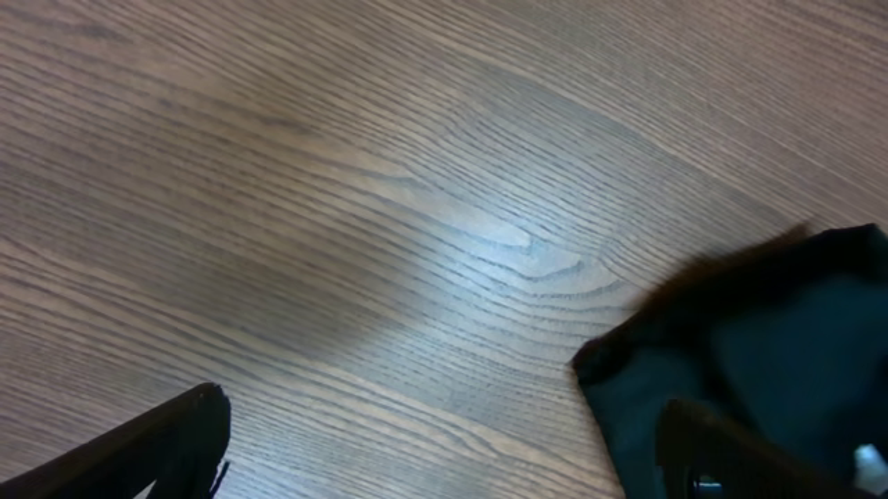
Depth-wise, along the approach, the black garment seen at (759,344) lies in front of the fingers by 0.168 m.
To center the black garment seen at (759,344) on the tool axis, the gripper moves 0.208 m right and 0.114 m down.
